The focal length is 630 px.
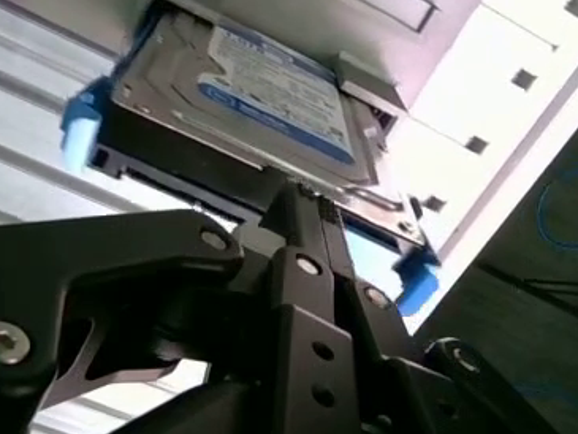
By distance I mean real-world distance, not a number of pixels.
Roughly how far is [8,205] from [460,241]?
26.2 centimetres

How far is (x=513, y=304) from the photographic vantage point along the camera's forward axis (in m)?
1.386

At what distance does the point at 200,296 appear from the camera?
0.109 m

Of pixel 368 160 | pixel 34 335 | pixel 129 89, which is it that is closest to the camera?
pixel 34 335

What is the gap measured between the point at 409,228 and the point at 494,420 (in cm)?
9.1

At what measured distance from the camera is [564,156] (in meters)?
1.232

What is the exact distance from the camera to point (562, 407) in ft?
5.017

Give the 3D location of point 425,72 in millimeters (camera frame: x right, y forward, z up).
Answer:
(67, 318, 71)

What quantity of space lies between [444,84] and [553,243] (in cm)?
110.8

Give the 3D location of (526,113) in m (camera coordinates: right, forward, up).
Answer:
(0.123, 0.337, 0.054)

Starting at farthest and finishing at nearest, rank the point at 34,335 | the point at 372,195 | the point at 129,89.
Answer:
1. the point at 372,195
2. the point at 129,89
3. the point at 34,335

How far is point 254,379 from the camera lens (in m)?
0.096

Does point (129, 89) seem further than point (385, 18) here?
No

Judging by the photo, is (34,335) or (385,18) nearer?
(34,335)

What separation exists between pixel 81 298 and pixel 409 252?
0.397ft

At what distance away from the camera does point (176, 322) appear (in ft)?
0.355

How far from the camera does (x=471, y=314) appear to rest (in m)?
1.399

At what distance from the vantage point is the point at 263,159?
18.0 cm

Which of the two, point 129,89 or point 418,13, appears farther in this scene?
point 418,13

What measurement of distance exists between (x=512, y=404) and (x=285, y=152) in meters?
0.102

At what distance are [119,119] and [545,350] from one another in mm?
1463

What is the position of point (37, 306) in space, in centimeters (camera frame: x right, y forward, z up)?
(-3.3, 7.9, -1.2)

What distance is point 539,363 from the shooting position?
1463mm
